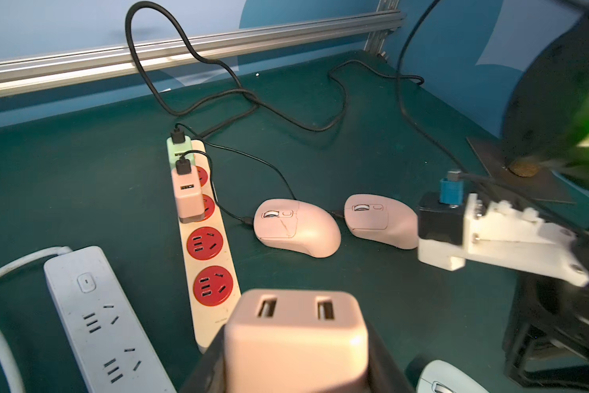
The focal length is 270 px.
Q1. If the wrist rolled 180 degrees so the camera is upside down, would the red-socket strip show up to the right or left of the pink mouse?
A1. Right.

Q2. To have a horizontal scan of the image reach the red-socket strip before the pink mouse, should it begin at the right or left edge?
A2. Left.

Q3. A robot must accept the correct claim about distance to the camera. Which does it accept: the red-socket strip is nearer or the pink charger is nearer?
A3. The pink charger is nearer.

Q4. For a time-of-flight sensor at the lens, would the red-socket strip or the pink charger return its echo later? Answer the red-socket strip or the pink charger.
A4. The red-socket strip.

